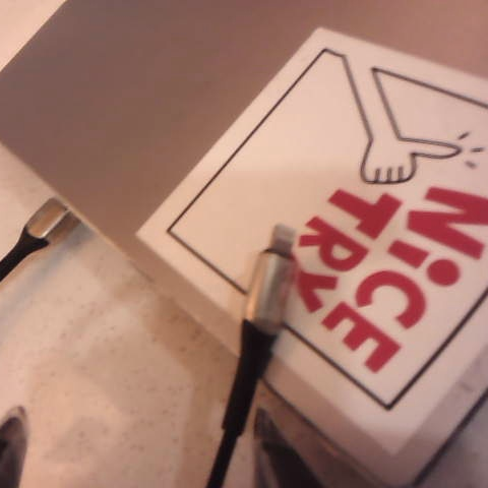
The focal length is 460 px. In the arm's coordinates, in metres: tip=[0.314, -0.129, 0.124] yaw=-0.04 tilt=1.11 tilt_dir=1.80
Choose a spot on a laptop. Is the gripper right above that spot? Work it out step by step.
Laptop: pixel (192, 126)
Where the gripper would land: (218, 456)
Offset right in the image ≈ 0.004 m
Offset up in the image ≈ 0.099 m
Image right, in the arm's axes = (cos(yaw), sin(yaw)) = (cos(-0.04), sin(-0.04)) = (0.999, -0.040)
Image up, in the arm's axes = (-sin(yaw), cos(yaw)) = (0.040, 0.999)
Move = offset right × image right + offset up × image up = 0.004 × (0.999, -0.040) + 0.099 × (0.040, 0.999) = (0.008, 0.099) m
New position = tip + move = (0.314, -0.129) + (0.008, 0.099) = (0.322, -0.030) m
Length of the move = √(0.008² + 0.099²) = 0.099 m
Lined up (within 0.02 m)? 0.099 ≥ 0.02, so no
